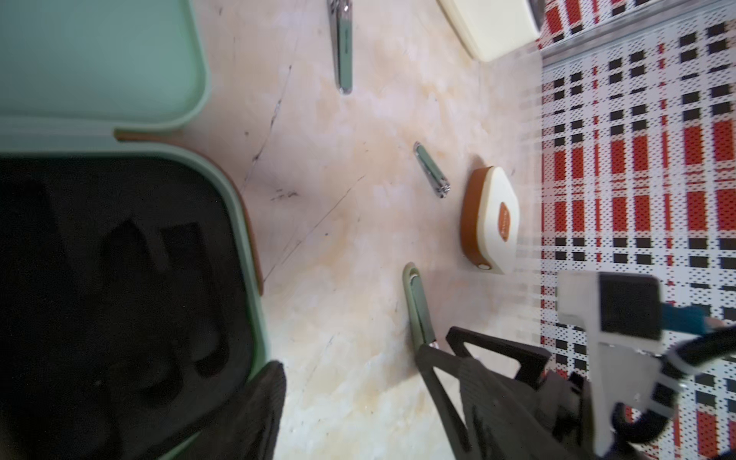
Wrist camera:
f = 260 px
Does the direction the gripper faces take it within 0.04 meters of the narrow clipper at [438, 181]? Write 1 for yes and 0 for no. 0
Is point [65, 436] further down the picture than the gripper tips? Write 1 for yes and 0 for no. 1
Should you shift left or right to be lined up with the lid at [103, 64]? left
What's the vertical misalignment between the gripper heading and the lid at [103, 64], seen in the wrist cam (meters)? up by 0.095 meters
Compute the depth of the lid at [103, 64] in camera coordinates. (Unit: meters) 0.089 meters
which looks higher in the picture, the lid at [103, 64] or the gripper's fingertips the lid at [103, 64]
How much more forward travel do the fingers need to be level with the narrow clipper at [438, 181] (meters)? 0.171 meters
